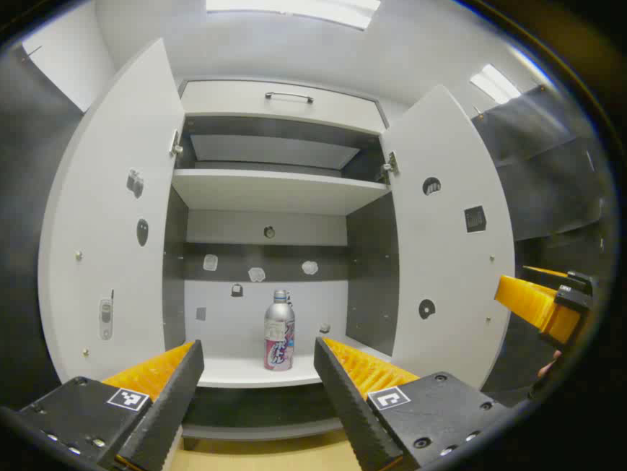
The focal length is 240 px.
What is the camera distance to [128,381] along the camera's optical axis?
0.208 feet

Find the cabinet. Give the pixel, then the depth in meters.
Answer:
[278,193], 0.517 meters

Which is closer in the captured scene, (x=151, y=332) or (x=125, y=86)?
(x=125, y=86)

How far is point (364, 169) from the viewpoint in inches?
24.16

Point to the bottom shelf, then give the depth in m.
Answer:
[235, 372], 0.360 m

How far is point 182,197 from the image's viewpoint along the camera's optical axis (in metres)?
0.487

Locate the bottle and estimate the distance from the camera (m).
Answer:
(279, 330), 0.391 m

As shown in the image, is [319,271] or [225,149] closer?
[225,149]

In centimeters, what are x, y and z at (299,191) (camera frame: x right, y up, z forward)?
(-2.9, 11.4, 51.3)

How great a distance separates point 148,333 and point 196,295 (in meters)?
0.312

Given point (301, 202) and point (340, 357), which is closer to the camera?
point (340, 357)

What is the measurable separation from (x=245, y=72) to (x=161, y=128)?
829 millimetres

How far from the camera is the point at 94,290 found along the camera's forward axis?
0.133 m

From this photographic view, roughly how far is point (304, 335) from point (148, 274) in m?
0.496

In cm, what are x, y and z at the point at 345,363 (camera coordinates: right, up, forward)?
(2.3, -8.4, 11.6)

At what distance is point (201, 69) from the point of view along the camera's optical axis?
2.243 ft

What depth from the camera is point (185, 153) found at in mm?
439

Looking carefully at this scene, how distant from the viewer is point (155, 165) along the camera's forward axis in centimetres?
27.1

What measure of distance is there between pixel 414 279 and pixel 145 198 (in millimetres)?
473

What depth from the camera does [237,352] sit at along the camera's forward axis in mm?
490
